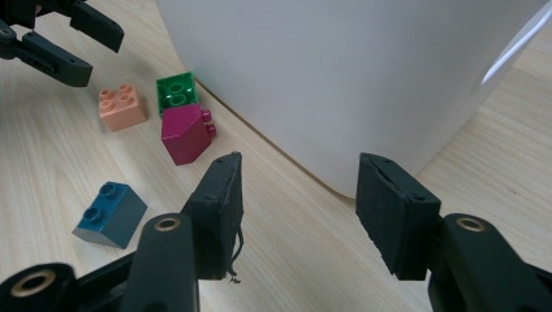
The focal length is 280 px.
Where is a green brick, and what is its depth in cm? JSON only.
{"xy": [177, 94], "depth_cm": 23.8}
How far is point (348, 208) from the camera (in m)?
0.187
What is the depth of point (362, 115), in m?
0.107
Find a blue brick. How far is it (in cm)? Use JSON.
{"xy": [108, 224], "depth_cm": 16.3}
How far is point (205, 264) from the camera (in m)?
0.075
